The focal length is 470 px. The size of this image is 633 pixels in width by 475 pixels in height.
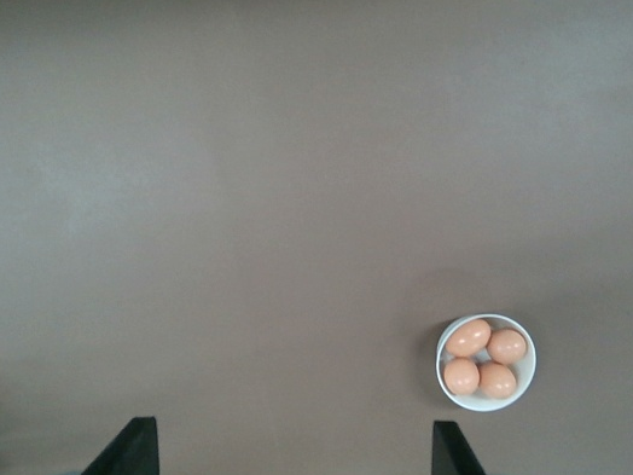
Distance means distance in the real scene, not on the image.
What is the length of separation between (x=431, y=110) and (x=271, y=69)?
7.66 inches

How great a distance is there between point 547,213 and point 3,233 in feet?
2.185

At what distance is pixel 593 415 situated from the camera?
1.939ft

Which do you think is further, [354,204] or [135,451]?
[354,204]

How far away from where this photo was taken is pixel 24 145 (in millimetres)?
564

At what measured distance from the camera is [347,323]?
22.94 inches

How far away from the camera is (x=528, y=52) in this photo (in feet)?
1.805

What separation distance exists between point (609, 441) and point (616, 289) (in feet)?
0.681

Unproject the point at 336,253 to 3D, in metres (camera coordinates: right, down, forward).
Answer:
(0.025, 0.020, 0.574)

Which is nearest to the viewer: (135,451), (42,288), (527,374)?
(135,451)

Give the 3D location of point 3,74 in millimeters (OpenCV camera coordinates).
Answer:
(-362, -188, 557)

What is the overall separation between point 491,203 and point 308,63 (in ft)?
0.901

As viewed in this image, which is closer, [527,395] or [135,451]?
[135,451]

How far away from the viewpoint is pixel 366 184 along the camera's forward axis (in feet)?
1.857

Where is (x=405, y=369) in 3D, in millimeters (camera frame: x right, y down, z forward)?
(114, 169, 588)

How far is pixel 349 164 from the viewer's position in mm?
564

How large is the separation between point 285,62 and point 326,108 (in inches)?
2.77

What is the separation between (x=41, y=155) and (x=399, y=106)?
428 mm

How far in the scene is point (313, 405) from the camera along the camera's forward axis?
593 millimetres

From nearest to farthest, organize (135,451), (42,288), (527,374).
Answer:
(135,451) → (527,374) → (42,288)

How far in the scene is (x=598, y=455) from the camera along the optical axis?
1.954 ft

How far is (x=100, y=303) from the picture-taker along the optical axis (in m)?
0.582

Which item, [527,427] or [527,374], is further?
[527,427]
